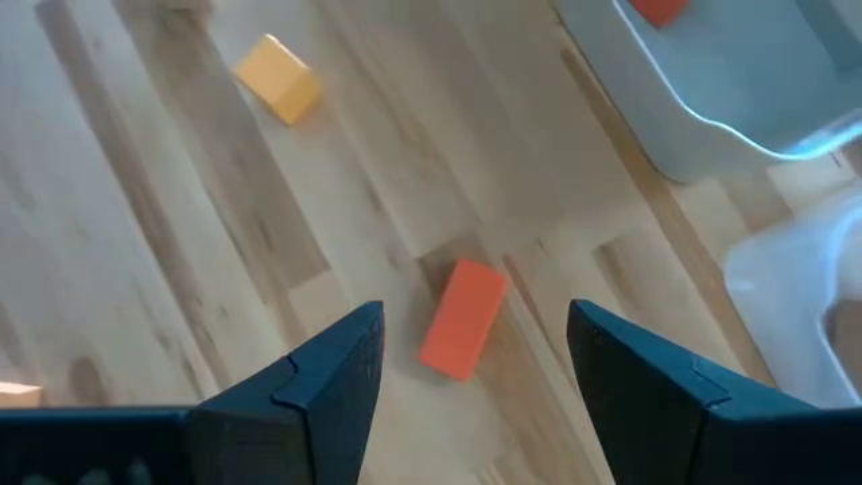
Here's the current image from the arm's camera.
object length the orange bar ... 63 mm
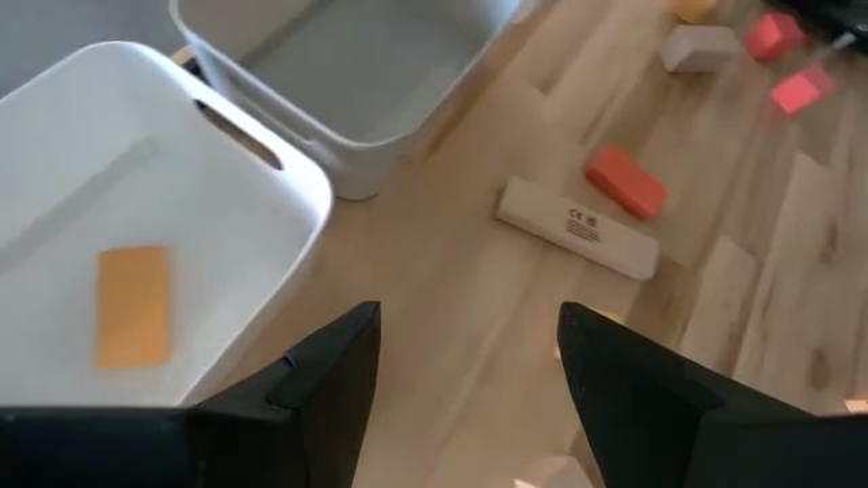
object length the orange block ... 63 mm
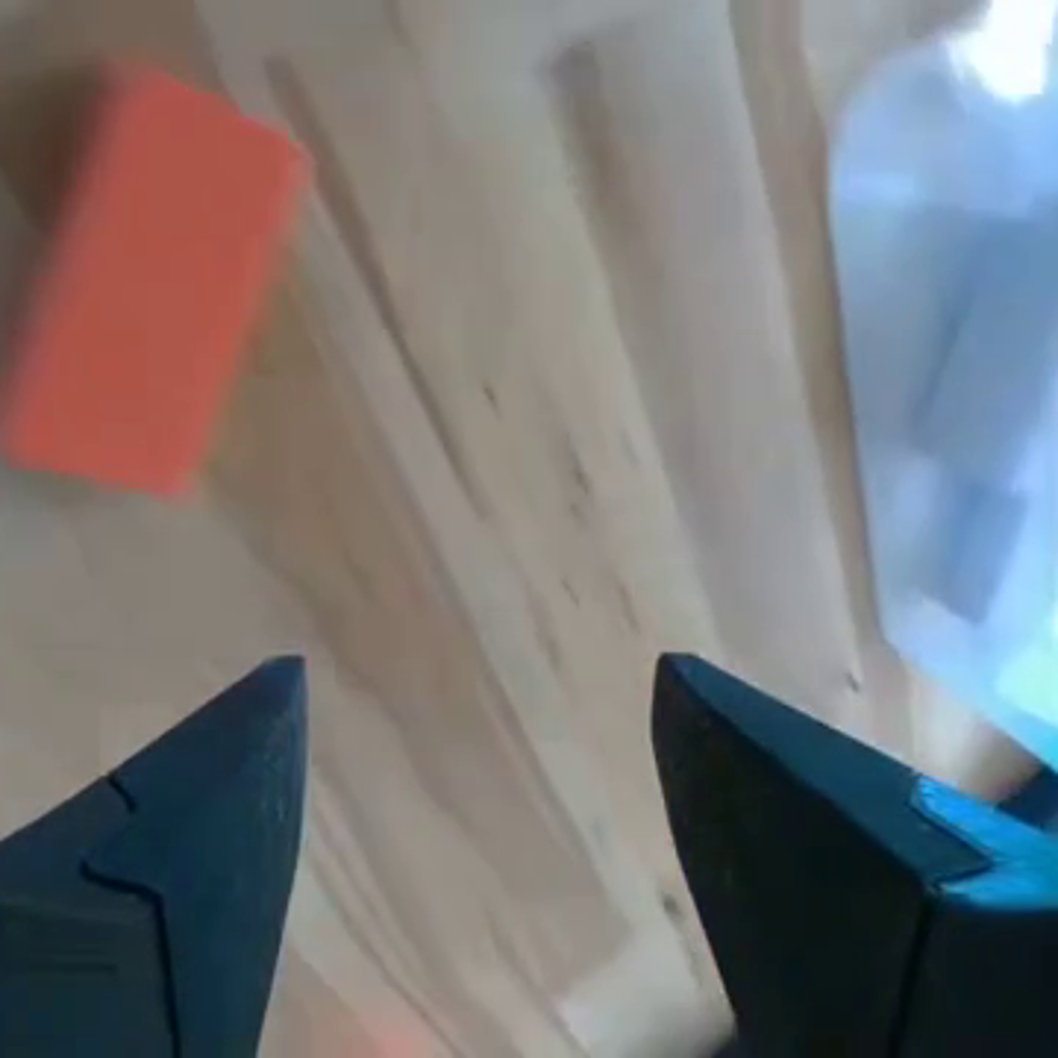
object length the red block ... 61 mm
